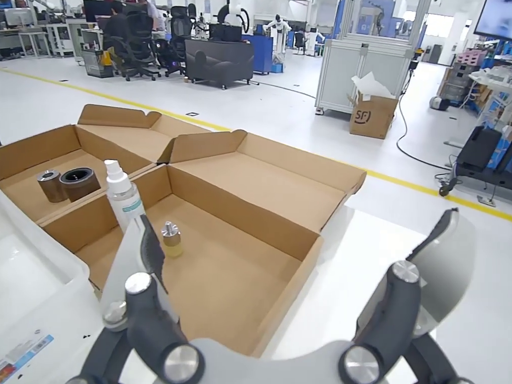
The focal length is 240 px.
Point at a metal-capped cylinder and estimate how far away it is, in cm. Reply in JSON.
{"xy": [51, 187], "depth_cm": 42.0}
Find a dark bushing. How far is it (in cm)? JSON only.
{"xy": [80, 185], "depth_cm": 38.6}
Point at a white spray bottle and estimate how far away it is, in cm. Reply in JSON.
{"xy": [122, 196], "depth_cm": 33.0}
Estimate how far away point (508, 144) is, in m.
1.690
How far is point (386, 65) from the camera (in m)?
2.257
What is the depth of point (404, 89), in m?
2.301
